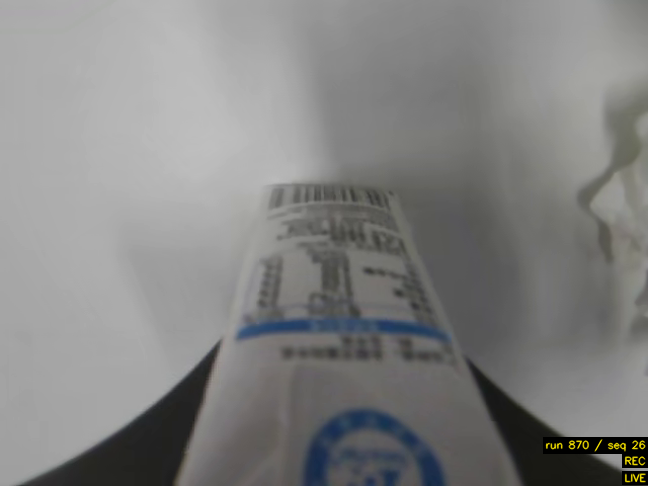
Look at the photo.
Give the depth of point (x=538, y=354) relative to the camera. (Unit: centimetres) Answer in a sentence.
The photo places point (x=538, y=354) at a depth of 16.5 centimeters.
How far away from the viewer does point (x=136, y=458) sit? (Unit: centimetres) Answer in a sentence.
Measured from the camera, point (x=136, y=458) is 6.7 centimeters away.
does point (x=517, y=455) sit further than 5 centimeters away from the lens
yes
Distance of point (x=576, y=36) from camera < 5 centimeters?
no
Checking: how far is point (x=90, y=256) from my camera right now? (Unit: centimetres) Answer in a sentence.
From where the picture was taken, point (x=90, y=256) is about 15.2 centimeters away.
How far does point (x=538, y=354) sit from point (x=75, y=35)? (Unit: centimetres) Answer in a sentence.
The distance from point (x=75, y=35) to point (x=538, y=354) is 16.5 centimeters.
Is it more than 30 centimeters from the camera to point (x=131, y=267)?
no
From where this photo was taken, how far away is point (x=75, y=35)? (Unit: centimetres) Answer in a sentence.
The camera is separated from point (x=75, y=35) by 12.7 centimeters.
